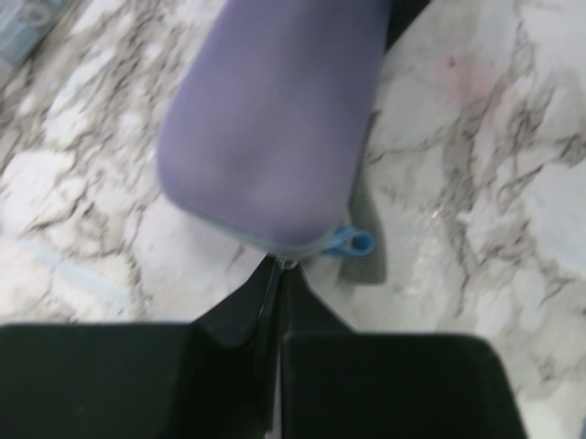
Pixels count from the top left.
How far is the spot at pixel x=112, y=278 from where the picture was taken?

Estimated at 15.5 centimeters.

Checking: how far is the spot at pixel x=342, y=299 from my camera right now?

Approximately 15.4 centimeters.

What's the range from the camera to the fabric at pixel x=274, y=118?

11.1 centimeters, roughly.

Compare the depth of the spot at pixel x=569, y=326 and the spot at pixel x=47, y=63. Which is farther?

The spot at pixel x=47, y=63.

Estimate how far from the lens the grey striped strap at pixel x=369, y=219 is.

Looks like 16.0 centimeters.

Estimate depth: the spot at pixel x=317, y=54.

11.6 centimeters or so.

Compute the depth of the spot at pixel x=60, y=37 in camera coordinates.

Its depth is about 18.5 centimeters.

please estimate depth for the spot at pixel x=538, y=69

Approximately 18.3 centimeters.

